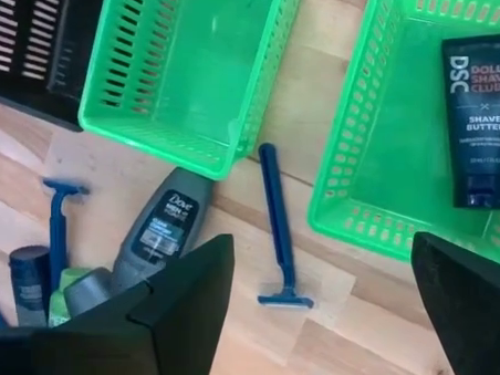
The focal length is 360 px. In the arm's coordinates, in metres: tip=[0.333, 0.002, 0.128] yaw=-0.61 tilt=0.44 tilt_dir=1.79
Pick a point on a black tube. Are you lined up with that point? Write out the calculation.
Black tube: pixel (485, 116)
Spot straight below the gripper: (381, 208)
Offset right in the image ~ 0.056 m
Offset up in the image ~ 0.055 m
Image right, in the arm's axes = (cos(yaw), sin(yaw)) = (cos(-0.61), sin(-0.61)) = (0.820, -0.573)
Image up, in the arm's axes = (-sin(yaw), cos(yaw)) = (0.573, 0.820)
Move = offset right * image right + offset up * image up = 0.056 * (0.820, -0.573) + 0.055 * (0.573, 0.820) = (0.077, 0.013) m
New position = tip + move = (0.333, 0.002) + (0.077, 0.013) = (0.410, 0.015) m
Length of the move = sqrt(0.077**2 + 0.013**2) = 0.078 m
Lined up (within 0.02 m)? 0.078 >= 0.02, so no
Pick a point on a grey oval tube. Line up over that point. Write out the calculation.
Grey oval tube: pixel (160, 233)
Spot straight below the gripper: (381, 208)
Offset right in the image ~ -0.144 m
Offset up in the image ~ -0.019 m
Image right, in the arm's axes = (cos(yaw), sin(yaw)) = (cos(-0.61), sin(-0.61)) = (0.820, -0.573)
Image up, in the arm's axes = (-sin(yaw), cos(yaw)) = (0.573, 0.820)
Move = offset right * image right + offset up * image up = -0.144 * (0.820, -0.573) + (-0.019) * (0.573, 0.820) = (-0.129, 0.067) m
New position = tip + move = (0.333, 0.002) + (-0.129, 0.067) = (0.204, 0.069) m
Length of the move = sqrt((-0.129)**2 + 0.067**2) = 0.145 m
Lined up before the move (within 0.02 m)? 0.145 >= 0.02, so no
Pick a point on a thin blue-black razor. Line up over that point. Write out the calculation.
Thin blue-black razor: pixel (274, 226)
Spot straight below the gripper: (381, 208)
Offset right in the image ~ -0.073 m
Offset up in the image ~ -0.014 m
Image right, in the arm's axes = (cos(yaw), sin(yaw)) = (cos(-0.61), sin(-0.61)) = (0.820, -0.573)
Image up, in the arm's axes = (-sin(yaw), cos(yaw)) = (0.573, 0.820)
Move = offset right * image right + offset up * image up = -0.073 * (0.820, -0.573) + (-0.014) * (0.573, 0.820) = (-0.068, 0.030) m
New position = tip + move = (0.333, 0.002) + (-0.068, 0.030) = (0.265, 0.032) m
Length of the move = sqrt((-0.068)**2 + 0.030**2) = 0.074 m
Lined up before the move (within 0.02 m)? 0.074 >= 0.02, so no
